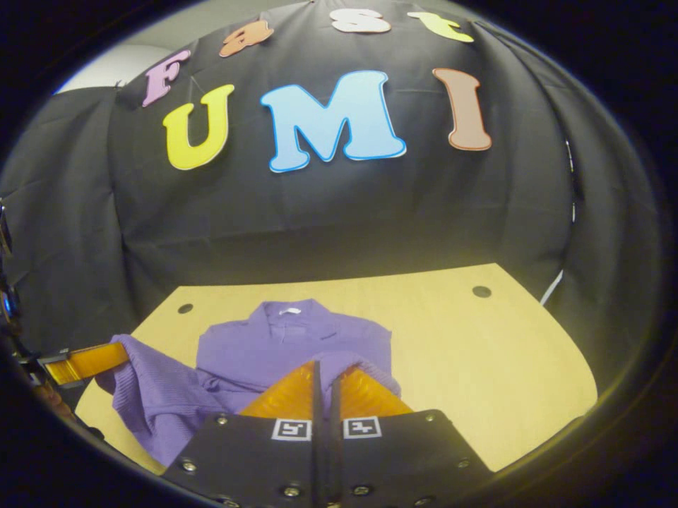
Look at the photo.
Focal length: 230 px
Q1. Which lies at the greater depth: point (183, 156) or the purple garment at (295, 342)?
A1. point (183, 156)

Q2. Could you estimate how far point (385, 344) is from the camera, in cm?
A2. 37.8

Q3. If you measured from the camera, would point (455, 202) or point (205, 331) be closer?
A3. point (205, 331)

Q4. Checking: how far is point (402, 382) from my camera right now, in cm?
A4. 30.6

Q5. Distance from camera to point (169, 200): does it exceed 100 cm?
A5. Nope.

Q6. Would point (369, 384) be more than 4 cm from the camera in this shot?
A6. Yep.

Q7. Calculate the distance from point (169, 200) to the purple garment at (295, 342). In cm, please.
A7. 66.6

